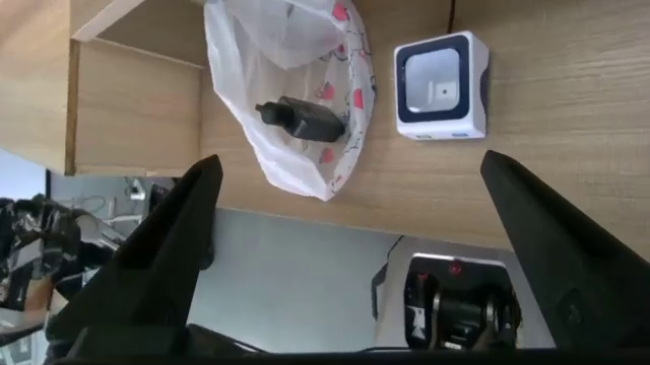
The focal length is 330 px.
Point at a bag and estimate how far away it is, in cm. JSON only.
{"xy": [287, 45], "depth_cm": 56.4}
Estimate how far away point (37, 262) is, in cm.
130.3
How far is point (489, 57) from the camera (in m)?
0.40
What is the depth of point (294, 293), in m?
1.61
